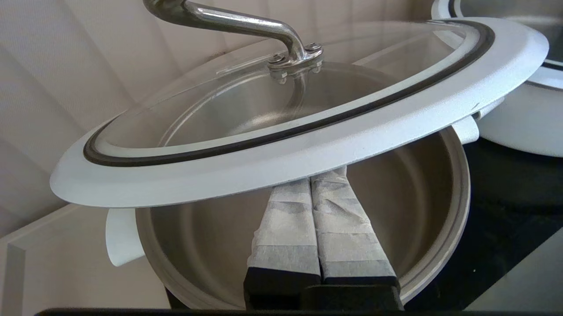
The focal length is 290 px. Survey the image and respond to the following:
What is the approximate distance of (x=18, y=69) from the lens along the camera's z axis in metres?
0.339

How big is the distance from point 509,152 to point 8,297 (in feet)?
2.197

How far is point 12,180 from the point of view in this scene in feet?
1.319

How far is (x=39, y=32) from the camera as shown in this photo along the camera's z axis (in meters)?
0.328

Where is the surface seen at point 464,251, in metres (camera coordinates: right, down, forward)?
(0.204, 0.101, 0.317)

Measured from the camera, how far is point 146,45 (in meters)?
0.387

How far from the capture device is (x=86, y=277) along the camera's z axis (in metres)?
0.356

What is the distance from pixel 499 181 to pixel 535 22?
1.160 feet

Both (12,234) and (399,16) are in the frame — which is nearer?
(12,234)

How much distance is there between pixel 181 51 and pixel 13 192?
324mm

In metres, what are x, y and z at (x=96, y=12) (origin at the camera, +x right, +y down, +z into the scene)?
(-0.226, -0.182, 0.341)

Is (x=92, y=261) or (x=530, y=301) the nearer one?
(x=530, y=301)

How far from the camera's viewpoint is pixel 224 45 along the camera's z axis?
17.09 inches

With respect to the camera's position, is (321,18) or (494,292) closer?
(494,292)

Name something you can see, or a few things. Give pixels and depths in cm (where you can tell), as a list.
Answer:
- lid [299, 114]
- pot [417, 228]
- white stub handle [121, 236]: 27.5 cm

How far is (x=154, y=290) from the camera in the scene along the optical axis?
13.21 inches

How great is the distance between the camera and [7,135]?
36.8cm

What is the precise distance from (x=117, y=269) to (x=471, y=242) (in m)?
0.430
